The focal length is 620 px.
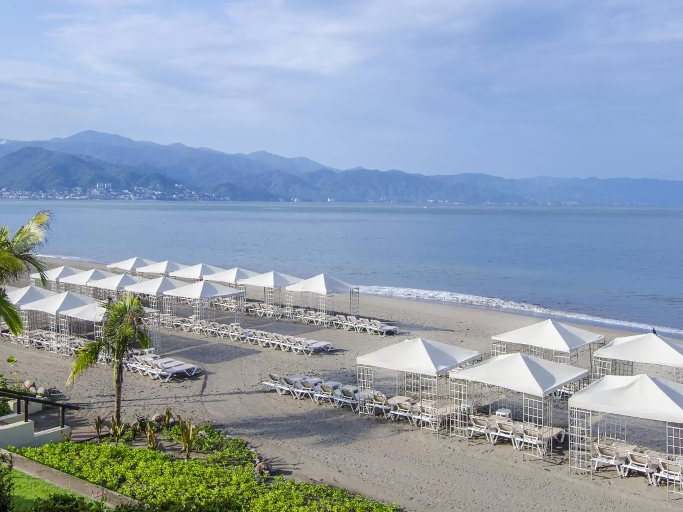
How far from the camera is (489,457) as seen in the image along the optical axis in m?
10.3

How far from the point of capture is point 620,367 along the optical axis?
603 inches

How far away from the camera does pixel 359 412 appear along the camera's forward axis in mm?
12488

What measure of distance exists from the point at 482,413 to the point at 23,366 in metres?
11.1

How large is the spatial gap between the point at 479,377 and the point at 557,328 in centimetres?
464

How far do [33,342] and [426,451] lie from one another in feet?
40.9

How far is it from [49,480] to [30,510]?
2.30m

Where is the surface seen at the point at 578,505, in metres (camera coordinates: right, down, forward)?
(3.25, 3.42, 8.62)

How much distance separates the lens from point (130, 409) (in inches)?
489

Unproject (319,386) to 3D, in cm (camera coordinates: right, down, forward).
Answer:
(-45, 273, 1306)

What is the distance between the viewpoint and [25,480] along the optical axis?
7.00 m

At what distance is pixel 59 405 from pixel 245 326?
11.6m

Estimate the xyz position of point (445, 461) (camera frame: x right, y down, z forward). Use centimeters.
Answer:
(167, 332, 1009)

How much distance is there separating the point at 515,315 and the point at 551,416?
16.0 m

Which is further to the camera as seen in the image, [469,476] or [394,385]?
[394,385]

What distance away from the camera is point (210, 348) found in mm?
17640

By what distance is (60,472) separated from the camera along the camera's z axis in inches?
299

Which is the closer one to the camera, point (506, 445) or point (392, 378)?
point (506, 445)

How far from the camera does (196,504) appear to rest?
5.36 m

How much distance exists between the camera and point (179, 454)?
9.86 metres

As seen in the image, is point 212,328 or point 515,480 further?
point 212,328

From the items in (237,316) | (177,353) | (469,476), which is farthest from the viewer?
(237,316)

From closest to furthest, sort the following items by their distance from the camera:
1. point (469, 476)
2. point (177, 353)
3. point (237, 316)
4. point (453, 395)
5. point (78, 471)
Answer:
point (78, 471)
point (469, 476)
point (453, 395)
point (177, 353)
point (237, 316)
